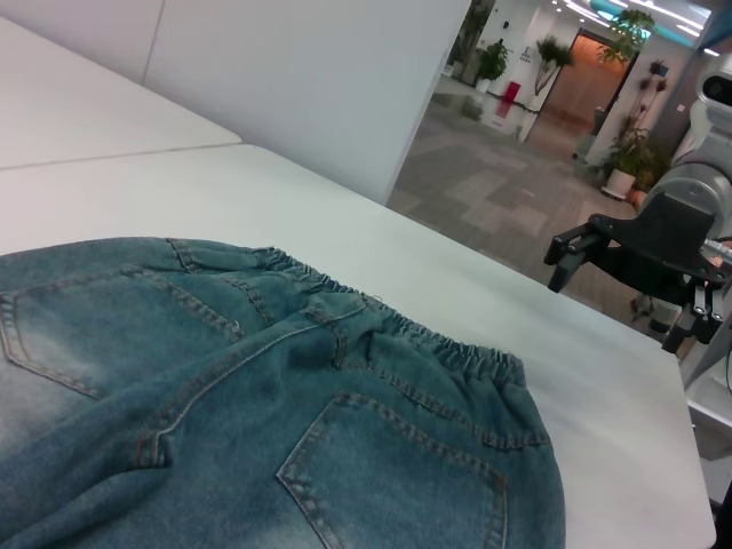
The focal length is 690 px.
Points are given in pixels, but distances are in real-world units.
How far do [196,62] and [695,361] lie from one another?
1715 millimetres

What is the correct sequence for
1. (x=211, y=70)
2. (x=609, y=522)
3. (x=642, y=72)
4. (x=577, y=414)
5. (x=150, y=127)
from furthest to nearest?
(x=642, y=72)
(x=211, y=70)
(x=150, y=127)
(x=577, y=414)
(x=609, y=522)

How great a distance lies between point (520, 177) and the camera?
516.4 centimetres

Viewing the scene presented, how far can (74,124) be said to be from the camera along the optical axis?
733 mm

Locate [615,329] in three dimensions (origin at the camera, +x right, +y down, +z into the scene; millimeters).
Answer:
(287, 57, 783)

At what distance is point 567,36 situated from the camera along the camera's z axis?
17.325ft

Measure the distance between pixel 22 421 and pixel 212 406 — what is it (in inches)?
3.12

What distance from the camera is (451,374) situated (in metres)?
0.44

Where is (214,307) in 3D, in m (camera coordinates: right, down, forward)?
(-0.081, 0.016, 0.394)

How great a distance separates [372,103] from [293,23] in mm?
150

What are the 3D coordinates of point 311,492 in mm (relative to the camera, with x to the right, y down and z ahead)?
(-21, 94, 307)

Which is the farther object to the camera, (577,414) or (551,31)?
(551,31)

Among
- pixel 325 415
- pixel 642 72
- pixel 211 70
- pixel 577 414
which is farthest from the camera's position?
pixel 642 72

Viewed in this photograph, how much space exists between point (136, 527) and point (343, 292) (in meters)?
0.25

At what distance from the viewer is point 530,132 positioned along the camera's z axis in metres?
5.51

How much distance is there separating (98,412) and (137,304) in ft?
0.35

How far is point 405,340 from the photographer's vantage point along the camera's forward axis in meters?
0.45

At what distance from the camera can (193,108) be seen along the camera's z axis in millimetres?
998

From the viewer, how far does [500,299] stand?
0.73 m

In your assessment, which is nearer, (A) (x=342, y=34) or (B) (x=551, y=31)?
(A) (x=342, y=34)

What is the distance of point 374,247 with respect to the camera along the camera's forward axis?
732 millimetres

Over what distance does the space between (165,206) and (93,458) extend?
1.239ft
